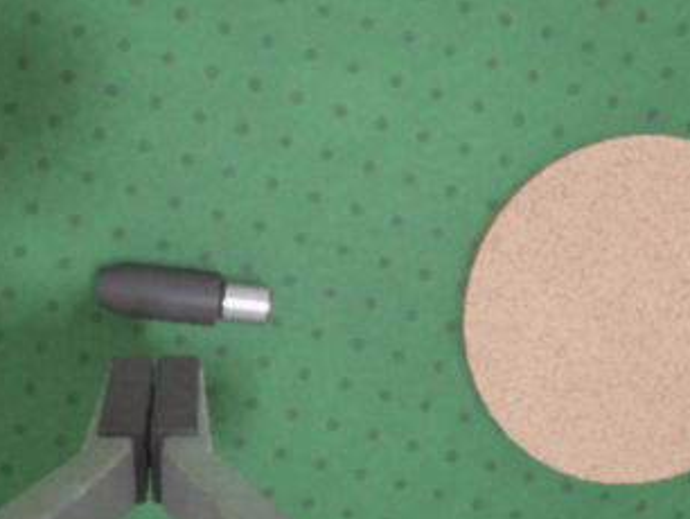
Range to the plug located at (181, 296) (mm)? 215 mm.
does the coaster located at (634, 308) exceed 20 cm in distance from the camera yes
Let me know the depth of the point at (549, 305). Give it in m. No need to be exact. 0.24 m or so.
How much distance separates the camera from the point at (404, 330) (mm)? The camera is 241 mm from the point at (404, 330).
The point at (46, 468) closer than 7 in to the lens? no
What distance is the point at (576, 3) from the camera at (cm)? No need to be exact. 24 cm, roughly.
